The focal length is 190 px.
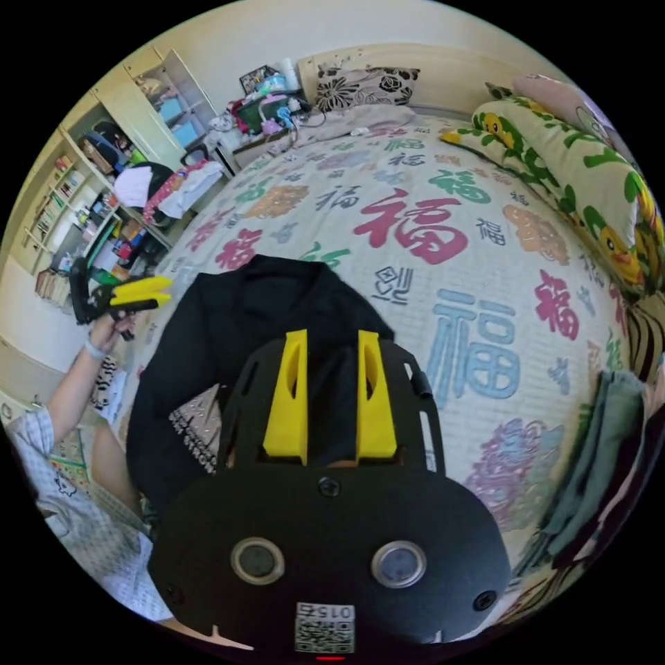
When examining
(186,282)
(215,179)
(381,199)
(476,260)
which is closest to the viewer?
(476,260)

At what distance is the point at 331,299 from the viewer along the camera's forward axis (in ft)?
0.80

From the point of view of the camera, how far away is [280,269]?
28.3 cm

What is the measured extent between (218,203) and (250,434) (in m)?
0.87

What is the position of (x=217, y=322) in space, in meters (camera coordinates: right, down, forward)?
(-0.198, -0.026, 0.298)

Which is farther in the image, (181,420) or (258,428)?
(181,420)

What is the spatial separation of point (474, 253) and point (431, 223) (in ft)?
0.30

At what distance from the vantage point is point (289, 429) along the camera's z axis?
6.5 centimetres

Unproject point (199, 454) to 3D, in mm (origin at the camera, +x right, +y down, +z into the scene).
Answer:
(-215, 186, 233)

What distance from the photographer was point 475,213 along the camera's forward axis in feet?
0.87

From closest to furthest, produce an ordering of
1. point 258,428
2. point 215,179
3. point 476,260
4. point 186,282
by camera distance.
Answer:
point 258,428 < point 476,260 < point 186,282 < point 215,179

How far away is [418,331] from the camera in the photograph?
0.729 feet

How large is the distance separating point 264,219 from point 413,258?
35.2 centimetres

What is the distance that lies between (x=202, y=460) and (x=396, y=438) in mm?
323

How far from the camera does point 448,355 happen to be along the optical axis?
203 millimetres

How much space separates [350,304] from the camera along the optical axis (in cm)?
23.6

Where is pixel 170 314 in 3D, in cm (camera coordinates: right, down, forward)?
(-40.4, -5.8, 37.8)

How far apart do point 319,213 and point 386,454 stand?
41.3 centimetres

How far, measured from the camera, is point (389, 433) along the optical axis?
0.206 ft

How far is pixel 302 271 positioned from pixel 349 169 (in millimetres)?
389

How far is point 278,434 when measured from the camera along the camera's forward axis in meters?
0.06

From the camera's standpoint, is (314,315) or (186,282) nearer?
(314,315)
